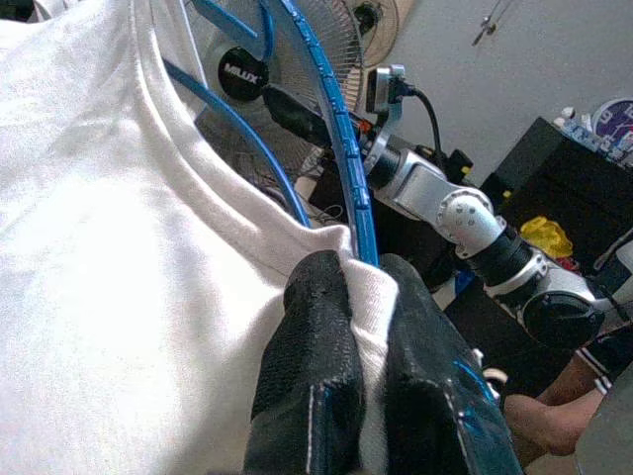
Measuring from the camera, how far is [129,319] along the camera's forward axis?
0.098 meters

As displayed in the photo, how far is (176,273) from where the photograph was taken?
10.7 centimetres

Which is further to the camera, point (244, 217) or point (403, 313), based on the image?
point (244, 217)

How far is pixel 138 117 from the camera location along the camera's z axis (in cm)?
14.4

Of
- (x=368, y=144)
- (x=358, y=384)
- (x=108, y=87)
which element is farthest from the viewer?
(x=368, y=144)

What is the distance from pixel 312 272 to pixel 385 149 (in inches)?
12.89

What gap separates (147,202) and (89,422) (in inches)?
2.58

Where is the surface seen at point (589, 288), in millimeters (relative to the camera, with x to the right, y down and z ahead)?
(253, 46, 368)

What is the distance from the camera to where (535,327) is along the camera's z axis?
387mm

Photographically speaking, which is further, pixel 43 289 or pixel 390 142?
pixel 390 142

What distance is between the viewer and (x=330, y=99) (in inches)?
3.13

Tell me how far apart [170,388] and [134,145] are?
0.293ft

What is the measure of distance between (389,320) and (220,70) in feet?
2.542

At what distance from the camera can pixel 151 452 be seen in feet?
0.255

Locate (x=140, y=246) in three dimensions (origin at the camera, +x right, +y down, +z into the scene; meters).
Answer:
(-0.051, 0.002, 0.114)

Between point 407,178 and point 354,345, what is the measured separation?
0.344m

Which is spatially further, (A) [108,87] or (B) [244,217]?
(A) [108,87]

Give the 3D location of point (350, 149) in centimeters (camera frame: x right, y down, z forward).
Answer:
(0.6, -1.7, 7.7)

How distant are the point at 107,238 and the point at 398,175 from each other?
1.023 feet

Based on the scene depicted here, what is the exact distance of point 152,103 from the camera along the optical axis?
0.144 metres

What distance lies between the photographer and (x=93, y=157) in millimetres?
141

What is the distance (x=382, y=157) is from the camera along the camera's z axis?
1.250ft

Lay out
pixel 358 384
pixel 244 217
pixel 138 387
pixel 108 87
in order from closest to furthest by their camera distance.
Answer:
pixel 358 384, pixel 138 387, pixel 244 217, pixel 108 87
